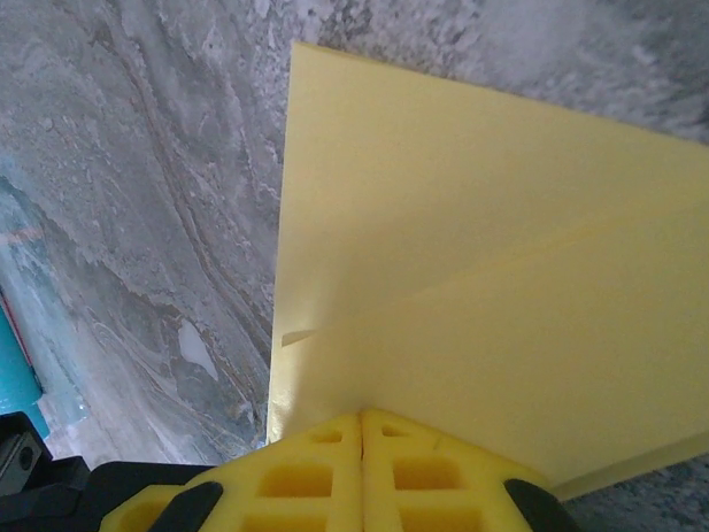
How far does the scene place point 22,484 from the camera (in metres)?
0.122

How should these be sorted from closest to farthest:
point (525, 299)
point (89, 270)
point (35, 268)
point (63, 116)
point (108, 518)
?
point (525, 299), point (108, 518), point (63, 116), point (89, 270), point (35, 268)

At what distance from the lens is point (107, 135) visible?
0.444 feet

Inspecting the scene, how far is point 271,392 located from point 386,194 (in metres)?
0.066

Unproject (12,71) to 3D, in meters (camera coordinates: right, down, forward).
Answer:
(-0.133, -0.076, 0.174)

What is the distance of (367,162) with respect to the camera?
0.071 metres

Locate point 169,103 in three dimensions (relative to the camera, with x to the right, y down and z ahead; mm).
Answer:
(-44, -39, 107)

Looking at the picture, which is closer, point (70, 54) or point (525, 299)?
point (525, 299)

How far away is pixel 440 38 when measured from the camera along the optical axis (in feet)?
0.190

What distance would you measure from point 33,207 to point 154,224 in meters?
0.128

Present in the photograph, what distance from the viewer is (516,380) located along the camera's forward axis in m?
0.065

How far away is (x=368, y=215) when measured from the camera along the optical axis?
7.4 cm

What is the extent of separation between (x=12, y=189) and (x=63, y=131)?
10.8cm

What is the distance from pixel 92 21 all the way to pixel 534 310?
132 millimetres

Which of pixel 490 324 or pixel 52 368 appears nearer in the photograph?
pixel 490 324

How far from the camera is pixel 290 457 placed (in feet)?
0.235

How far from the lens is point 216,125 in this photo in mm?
97

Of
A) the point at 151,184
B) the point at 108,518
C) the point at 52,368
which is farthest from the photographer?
the point at 52,368

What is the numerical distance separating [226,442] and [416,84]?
5.18 inches

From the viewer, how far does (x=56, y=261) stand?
220 mm

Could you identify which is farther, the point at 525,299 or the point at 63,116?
the point at 63,116

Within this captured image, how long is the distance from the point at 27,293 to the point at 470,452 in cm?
32.3

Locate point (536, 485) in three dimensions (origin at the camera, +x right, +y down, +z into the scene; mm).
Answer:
(25, 30, 61)
